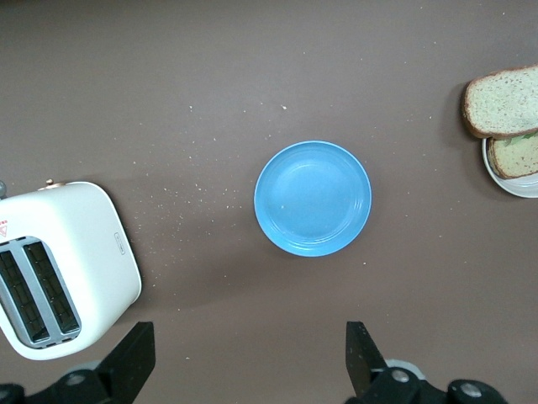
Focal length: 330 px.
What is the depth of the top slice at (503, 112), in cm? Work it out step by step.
Physical span ≈ 10.7 cm
Edge pixels: (497, 72), (508, 137)
Span in the image = √((508 − 497)² + (137 − 72)²) = 66 px
Depth = focal length × physical span ÷ span in the image = 330 × 10.7 ÷ 66 = 53.5 cm
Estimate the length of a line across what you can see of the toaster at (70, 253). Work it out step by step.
Physical span ≈ 24.3 cm
Edge pixels: (70, 183), (70, 353)
Span in the image = 353 − 183 = 170 px
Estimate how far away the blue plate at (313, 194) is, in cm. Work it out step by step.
Physical span ≈ 19.8 cm
Edge pixels: (254, 198), (371, 198)
Span in the image = 371 − 254 = 117 px
Depth = focal length × physical span ÷ span in the image = 330 × 19.8 ÷ 117 = 55.8 cm
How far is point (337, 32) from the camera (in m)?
0.526
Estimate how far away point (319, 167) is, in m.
0.554
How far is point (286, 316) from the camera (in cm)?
61.0
